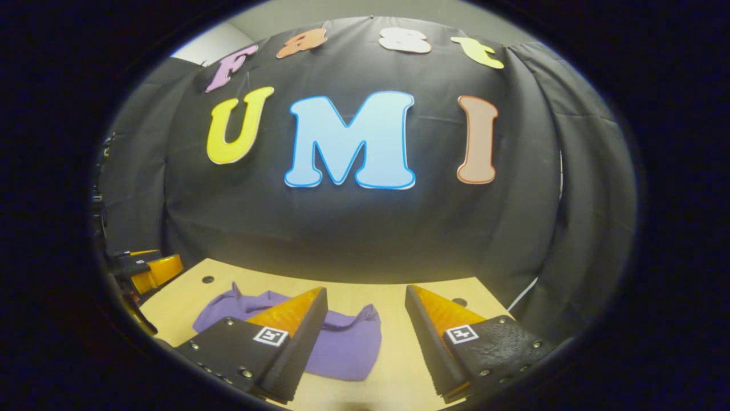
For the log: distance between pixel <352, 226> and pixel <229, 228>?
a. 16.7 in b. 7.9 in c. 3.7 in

a.

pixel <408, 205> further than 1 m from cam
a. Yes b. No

b.

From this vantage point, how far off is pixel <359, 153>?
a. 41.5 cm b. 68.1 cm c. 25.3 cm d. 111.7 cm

a.

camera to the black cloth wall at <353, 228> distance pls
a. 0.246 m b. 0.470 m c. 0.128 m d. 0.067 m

b.

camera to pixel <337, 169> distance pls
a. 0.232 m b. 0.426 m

b.

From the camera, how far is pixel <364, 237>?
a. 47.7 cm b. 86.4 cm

a.

